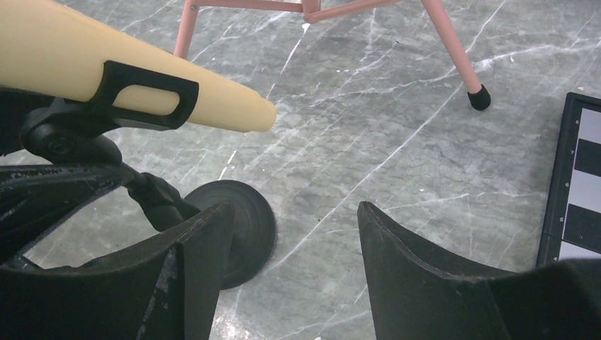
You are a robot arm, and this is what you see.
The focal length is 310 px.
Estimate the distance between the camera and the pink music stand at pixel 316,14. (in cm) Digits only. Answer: 35.2
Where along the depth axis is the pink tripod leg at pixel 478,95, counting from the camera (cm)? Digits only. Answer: 32.8
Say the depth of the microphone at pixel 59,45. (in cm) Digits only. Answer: 11.1
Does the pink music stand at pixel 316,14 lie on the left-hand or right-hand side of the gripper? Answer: right
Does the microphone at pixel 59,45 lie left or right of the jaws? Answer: left
